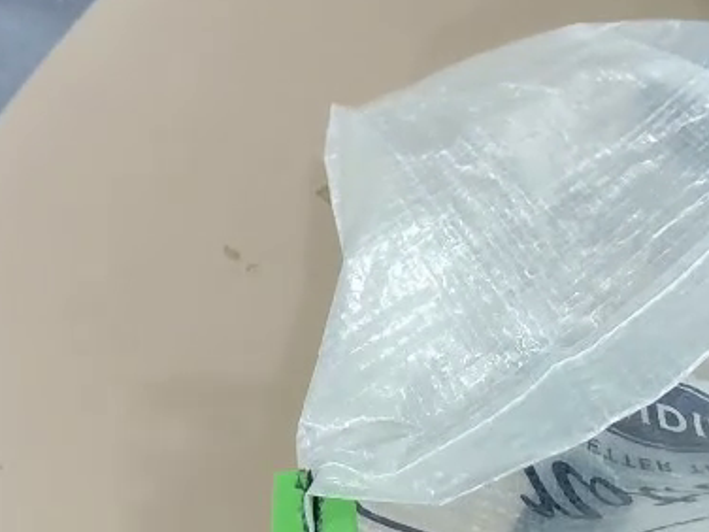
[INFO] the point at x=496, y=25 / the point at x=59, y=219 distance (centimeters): 27
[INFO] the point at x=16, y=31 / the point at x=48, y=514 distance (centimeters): 130
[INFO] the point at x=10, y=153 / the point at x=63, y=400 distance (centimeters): 15
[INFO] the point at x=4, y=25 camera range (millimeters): 1325
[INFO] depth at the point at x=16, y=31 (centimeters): 132
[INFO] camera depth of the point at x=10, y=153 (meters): 0.37
